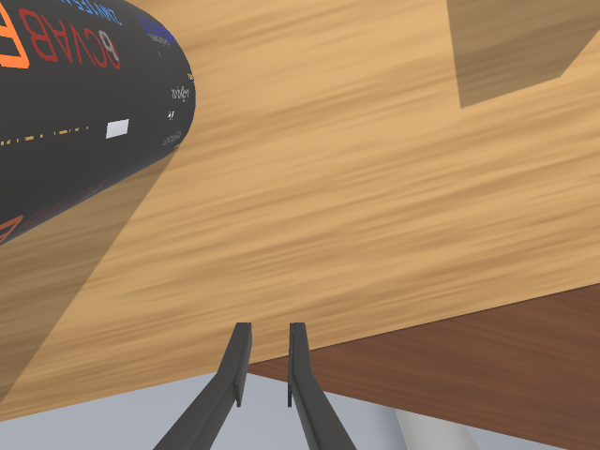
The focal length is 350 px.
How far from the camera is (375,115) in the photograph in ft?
0.518

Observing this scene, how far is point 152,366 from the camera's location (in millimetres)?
206

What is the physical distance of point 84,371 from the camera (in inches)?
8.12

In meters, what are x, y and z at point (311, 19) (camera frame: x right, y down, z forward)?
(0.005, -0.085, 0.143)

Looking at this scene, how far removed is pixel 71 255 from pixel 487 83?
0.218 m

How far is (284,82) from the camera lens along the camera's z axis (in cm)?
15.2

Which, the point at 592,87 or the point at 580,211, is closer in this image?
the point at 592,87

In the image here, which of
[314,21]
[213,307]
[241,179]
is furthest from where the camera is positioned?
[213,307]

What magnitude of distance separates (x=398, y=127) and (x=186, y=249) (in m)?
0.122

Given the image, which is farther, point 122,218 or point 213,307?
point 213,307

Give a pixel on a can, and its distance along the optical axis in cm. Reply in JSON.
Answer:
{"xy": [82, 103], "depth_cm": 6.7}

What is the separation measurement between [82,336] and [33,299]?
0.106ft

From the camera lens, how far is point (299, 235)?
17.8 centimetres

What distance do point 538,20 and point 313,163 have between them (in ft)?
0.367

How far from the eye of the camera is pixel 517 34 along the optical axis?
14.7 cm

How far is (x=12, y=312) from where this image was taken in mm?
190

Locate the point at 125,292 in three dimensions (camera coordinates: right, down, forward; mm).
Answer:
(-95, 37, 188)

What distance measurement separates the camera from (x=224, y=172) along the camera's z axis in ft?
0.542
